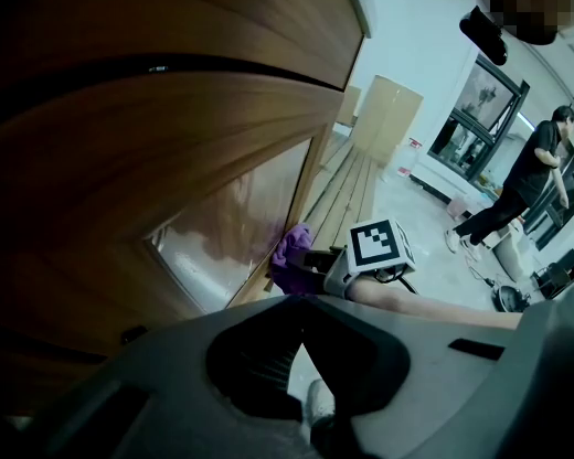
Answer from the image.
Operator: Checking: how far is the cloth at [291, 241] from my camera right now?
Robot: 11.3 in
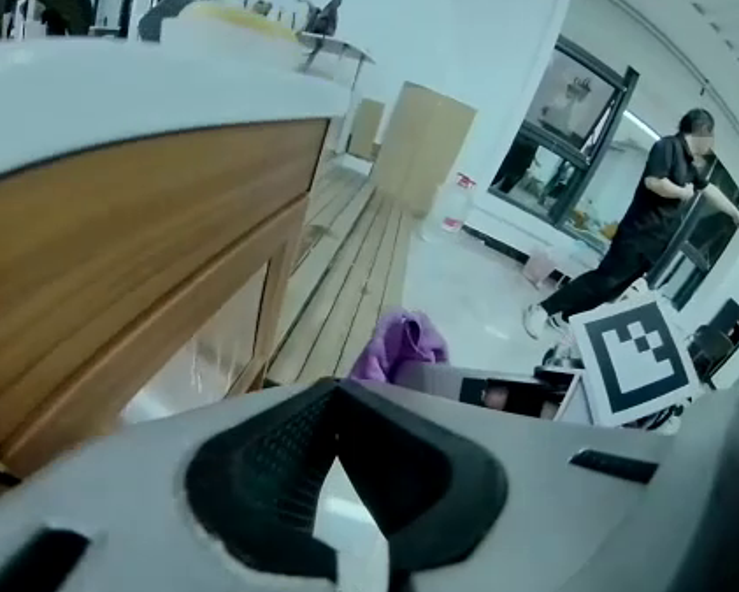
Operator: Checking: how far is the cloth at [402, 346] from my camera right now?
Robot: 8.0 in
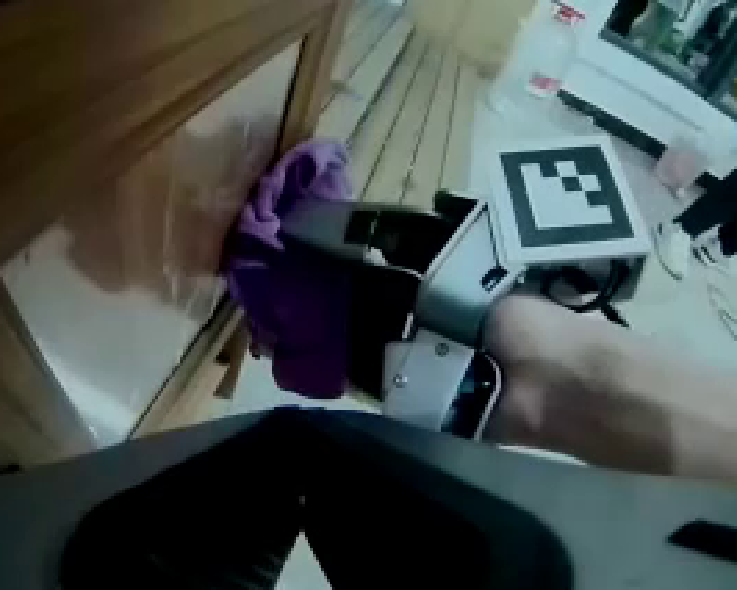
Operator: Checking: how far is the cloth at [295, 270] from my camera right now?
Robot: 9.1 in
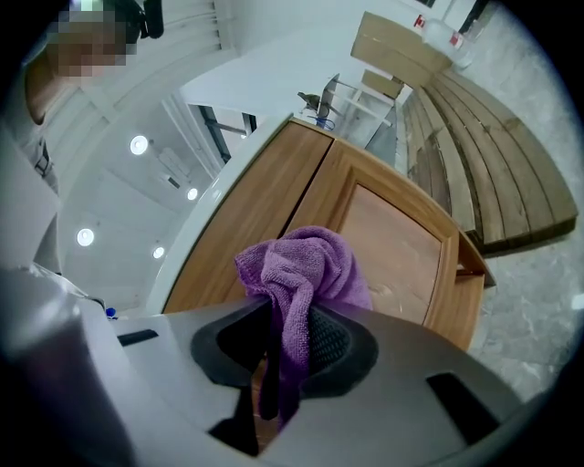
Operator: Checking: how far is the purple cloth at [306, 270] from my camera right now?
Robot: 3.7 in
